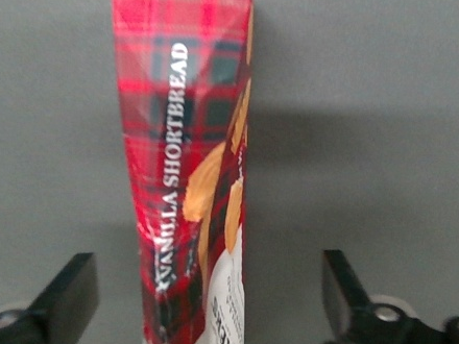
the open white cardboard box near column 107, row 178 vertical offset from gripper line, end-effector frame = Not in frame.
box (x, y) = column 187, row 163
